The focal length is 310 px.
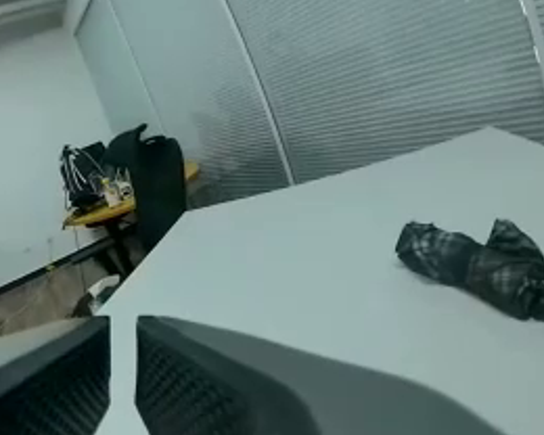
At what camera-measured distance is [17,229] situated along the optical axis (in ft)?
7.727

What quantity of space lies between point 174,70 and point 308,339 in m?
1.779

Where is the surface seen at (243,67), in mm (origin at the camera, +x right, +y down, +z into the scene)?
(-98, -708, 1441)

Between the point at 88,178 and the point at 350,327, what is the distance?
171.1 cm

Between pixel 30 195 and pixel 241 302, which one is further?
pixel 30 195

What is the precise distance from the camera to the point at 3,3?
1802mm

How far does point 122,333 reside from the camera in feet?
1.715

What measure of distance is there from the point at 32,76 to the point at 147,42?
1.568m

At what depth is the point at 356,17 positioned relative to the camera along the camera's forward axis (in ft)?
3.356

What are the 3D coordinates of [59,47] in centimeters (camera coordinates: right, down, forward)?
(-202.8, -172.2, 236.3)

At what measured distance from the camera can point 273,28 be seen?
4.029 feet

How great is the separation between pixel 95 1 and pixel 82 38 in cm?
60.2

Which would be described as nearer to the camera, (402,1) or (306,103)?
(402,1)

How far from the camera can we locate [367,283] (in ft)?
1.678

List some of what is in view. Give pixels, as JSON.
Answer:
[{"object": "umbrella", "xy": [486, 266]}]

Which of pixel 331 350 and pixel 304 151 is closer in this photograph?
pixel 331 350

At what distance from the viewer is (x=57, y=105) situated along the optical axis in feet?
8.034

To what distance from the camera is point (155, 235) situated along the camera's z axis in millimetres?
1292
